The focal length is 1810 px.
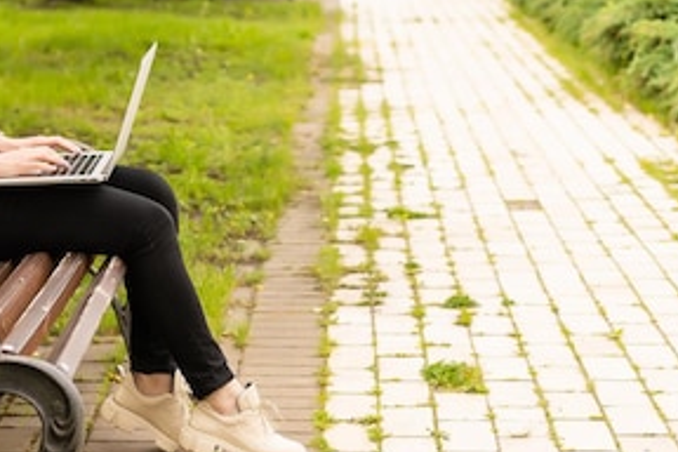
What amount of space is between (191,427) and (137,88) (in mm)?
917

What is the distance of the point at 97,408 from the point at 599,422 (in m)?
1.46

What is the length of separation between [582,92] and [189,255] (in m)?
6.01

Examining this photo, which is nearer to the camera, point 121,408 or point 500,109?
point 121,408

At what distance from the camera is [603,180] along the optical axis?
9.38m

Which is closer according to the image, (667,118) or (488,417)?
(488,417)

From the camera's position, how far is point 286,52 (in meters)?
14.8

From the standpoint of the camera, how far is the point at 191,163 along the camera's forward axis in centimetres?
940

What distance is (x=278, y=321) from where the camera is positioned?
6.48 metres

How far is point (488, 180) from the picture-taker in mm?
9407

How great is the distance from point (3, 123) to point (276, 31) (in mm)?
6375

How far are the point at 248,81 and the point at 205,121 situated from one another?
2.11m

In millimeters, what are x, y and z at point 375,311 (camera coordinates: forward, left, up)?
(6638, -132, -312)

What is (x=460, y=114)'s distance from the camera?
466 inches

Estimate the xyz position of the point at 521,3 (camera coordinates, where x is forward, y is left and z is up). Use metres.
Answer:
(19.30, -1.94, 2.36)

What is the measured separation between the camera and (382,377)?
575 cm

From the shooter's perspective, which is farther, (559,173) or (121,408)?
(559,173)

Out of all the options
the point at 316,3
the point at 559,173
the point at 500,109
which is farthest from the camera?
the point at 316,3

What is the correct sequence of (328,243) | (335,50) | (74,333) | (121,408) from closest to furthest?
(74,333) < (121,408) < (328,243) < (335,50)

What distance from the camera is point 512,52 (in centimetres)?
1553

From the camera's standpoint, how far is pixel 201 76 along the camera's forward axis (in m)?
13.3

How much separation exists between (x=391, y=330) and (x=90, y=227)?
193 cm

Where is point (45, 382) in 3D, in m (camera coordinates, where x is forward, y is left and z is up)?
(3.72, 0.60, -0.32)
